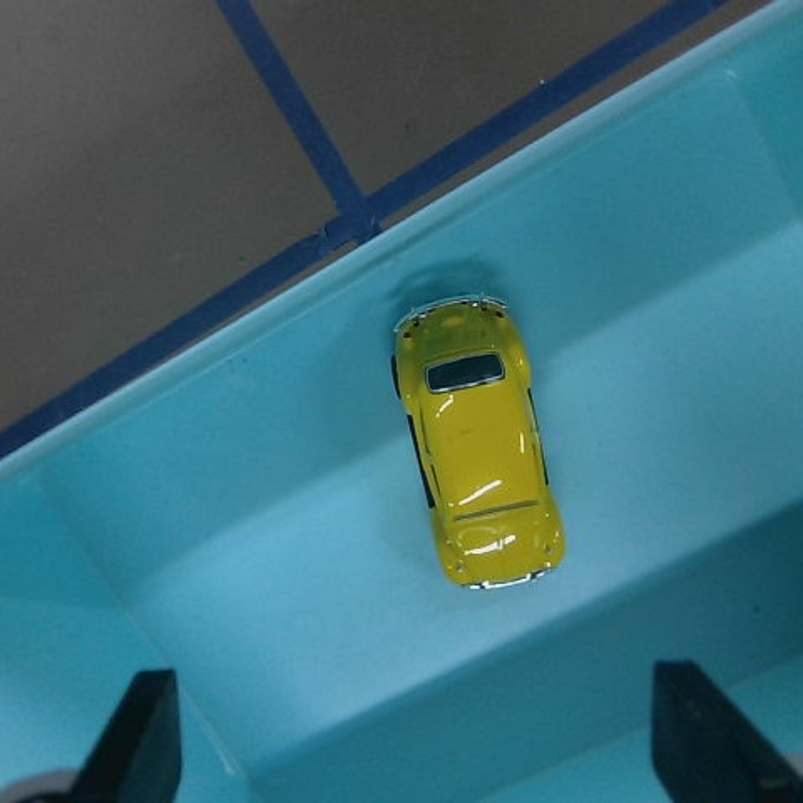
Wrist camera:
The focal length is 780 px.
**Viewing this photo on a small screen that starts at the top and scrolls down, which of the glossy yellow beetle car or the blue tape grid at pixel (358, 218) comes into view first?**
the blue tape grid

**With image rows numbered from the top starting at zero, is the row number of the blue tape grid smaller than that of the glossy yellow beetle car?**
yes

